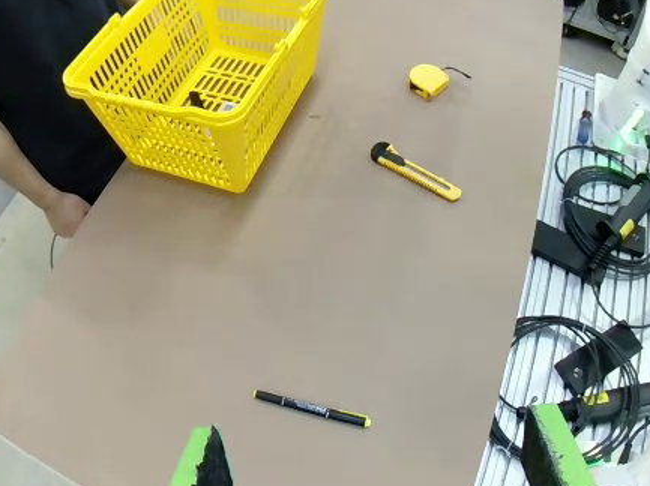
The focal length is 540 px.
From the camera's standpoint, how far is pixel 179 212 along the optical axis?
72.8 centimetres

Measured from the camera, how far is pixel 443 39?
3.026 ft

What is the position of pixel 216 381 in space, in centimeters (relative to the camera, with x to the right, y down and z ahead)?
(-12.5, 15.9, 60.4)

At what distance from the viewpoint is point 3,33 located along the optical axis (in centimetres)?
64.5

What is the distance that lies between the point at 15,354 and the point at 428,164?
62.7 centimetres

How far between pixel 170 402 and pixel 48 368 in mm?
173

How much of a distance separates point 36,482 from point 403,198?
1.362 metres

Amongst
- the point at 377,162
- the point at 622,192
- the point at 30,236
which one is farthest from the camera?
the point at 30,236

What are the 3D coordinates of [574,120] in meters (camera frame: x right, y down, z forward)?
(0.511, -0.255, 1.020)

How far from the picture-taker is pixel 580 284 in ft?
2.701

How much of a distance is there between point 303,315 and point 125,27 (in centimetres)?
45.8

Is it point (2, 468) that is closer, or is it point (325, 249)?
point (325, 249)

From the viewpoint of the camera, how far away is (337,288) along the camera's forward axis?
66.5 centimetres

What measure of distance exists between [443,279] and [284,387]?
239 mm

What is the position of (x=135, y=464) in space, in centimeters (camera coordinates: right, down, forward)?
(-21.5, 24.7, 55.2)

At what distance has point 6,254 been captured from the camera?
68.82 inches

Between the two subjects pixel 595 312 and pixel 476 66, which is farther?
pixel 476 66

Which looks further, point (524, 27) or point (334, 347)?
point (524, 27)

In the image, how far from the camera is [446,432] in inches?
22.39

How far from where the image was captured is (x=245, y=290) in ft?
2.181

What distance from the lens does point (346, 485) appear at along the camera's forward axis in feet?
1.774

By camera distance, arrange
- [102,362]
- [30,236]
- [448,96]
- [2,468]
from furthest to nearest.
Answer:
[30,236], [2,468], [448,96], [102,362]

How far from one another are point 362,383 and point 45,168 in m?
0.635
